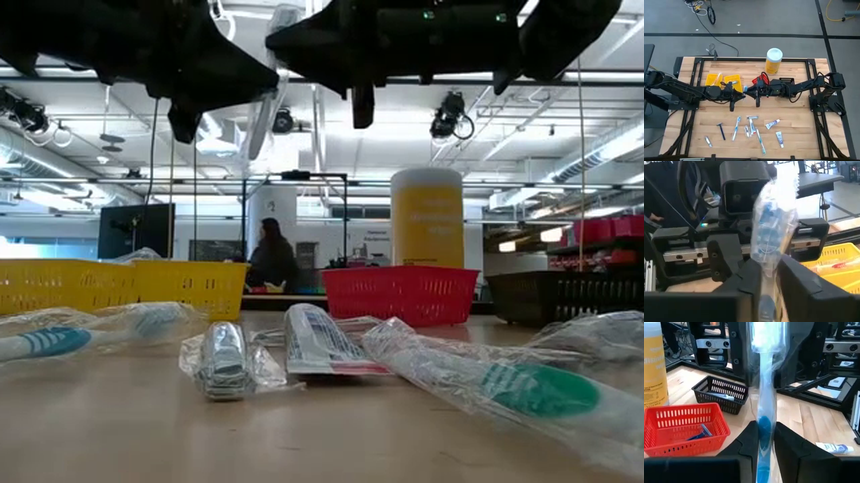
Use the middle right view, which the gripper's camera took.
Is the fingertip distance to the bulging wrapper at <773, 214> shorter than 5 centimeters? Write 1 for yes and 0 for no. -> 1
